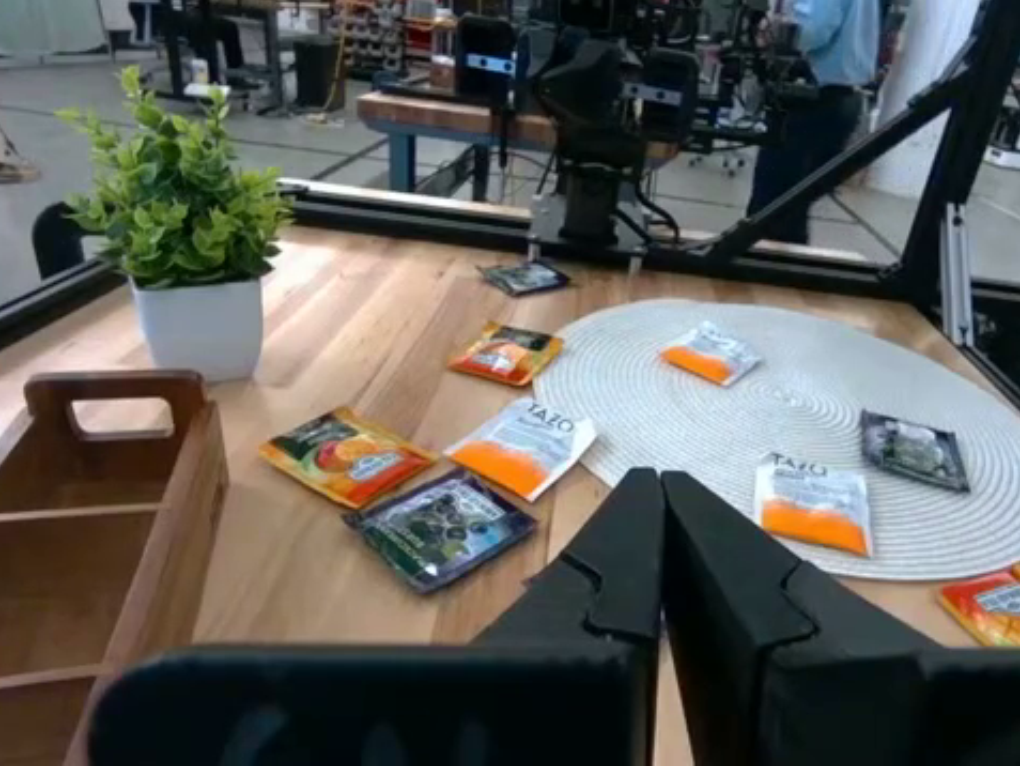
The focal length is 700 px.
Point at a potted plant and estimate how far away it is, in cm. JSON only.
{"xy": [189, 217], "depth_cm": 39.1}
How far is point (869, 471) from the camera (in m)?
0.434
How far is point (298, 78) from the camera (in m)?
4.552
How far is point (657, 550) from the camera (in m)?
0.078
